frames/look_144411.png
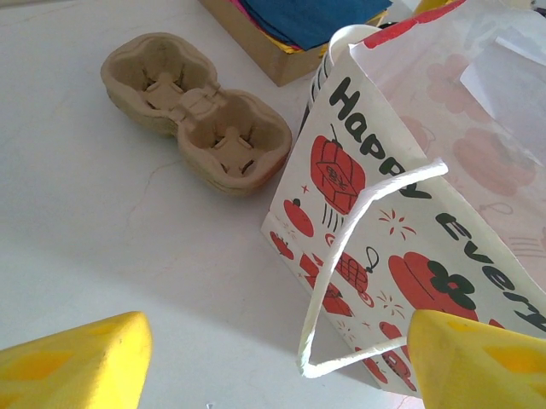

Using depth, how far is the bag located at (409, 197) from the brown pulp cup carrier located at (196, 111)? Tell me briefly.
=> About 25.3 cm.
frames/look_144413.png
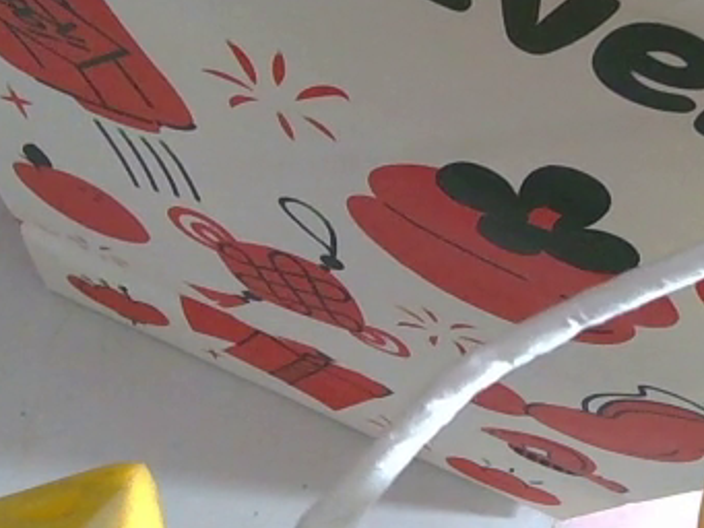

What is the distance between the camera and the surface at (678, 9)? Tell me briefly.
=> 7.7 cm or so.
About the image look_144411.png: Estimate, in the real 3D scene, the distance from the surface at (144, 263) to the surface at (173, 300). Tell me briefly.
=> Just about 4.8 cm.
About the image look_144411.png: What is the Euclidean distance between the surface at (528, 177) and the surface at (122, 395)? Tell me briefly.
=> Roughly 26.2 cm.
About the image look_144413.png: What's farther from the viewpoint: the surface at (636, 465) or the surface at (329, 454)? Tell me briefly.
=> Probably the surface at (329, 454).
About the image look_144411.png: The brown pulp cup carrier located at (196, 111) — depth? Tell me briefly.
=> Roughly 34.3 cm.
